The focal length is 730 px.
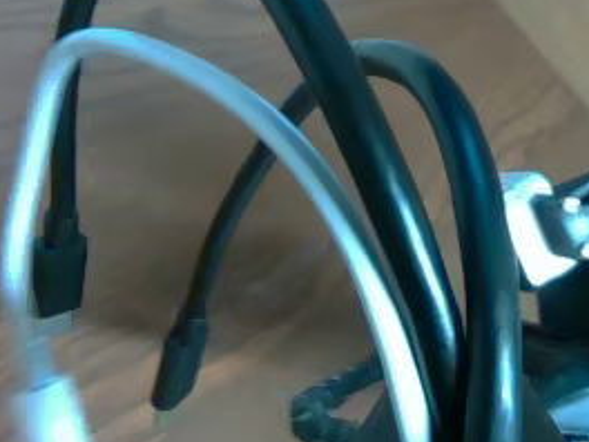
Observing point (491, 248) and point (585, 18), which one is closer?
point (491, 248)

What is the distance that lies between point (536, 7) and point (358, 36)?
278 mm

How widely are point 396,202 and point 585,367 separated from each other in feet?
0.583

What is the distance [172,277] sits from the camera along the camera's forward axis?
0.522 metres

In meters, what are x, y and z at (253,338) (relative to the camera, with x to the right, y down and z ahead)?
(-0.025, 0.079, 0.523)

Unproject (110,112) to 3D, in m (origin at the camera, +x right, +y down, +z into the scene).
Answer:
(-0.130, -0.080, 0.567)

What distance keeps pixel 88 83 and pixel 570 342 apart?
42.9 centimetres

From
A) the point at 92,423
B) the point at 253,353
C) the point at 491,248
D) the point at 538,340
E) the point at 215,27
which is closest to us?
the point at 491,248

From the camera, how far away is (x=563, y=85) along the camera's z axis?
2.835 feet

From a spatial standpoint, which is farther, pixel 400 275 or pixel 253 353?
pixel 253 353

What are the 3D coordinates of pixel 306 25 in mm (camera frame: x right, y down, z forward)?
(1, -21, 77)

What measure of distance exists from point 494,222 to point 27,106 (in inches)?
20.20

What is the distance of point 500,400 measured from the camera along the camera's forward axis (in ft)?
0.229

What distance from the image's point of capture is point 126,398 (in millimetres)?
472

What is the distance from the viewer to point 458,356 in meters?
0.076

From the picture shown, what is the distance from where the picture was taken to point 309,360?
20.96 inches

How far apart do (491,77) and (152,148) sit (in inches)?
16.47

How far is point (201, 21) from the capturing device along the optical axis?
65.0cm

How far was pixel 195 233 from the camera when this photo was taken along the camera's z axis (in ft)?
1.791

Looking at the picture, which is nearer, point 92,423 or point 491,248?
point 491,248

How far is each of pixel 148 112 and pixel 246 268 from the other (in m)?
0.143

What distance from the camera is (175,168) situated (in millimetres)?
565

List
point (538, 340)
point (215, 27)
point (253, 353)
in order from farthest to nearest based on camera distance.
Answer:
point (215, 27) > point (253, 353) > point (538, 340)
